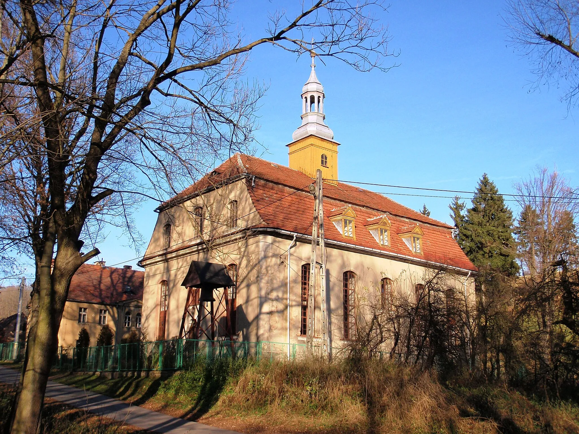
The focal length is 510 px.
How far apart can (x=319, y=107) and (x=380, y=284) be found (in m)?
12.9

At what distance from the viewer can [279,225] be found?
2059 cm

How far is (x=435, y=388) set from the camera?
11.9 m

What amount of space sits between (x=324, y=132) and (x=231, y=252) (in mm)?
23177

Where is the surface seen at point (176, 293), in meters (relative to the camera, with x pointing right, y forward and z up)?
(-5.45, 24.80, -3.69)

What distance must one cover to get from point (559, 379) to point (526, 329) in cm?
251

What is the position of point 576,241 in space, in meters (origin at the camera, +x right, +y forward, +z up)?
(11.61, 20.77, -0.99)

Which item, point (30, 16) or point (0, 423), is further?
point (0, 423)

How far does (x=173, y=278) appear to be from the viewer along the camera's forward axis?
2519cm

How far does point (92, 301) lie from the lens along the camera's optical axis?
118 feet

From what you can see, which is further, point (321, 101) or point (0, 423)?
point (321, 101)

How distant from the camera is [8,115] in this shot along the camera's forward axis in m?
6.80

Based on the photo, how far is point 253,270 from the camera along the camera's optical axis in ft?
67.6

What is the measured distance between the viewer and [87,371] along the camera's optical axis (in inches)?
882

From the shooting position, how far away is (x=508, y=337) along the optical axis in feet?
49.8

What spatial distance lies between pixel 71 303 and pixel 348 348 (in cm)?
2503

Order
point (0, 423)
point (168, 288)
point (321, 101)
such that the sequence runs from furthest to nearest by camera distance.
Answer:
1. point (321, 101)
2. point (168, 288)
3. point (0, 423)

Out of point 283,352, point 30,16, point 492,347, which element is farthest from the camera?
point 283,352

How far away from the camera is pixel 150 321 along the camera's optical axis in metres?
26.4

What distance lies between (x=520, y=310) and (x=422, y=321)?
3.44 meters

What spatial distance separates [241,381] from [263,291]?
21.0 ft

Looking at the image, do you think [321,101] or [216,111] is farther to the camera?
[321,101]

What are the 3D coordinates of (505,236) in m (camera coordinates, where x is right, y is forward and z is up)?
(16.17, 38.38, -1.45)
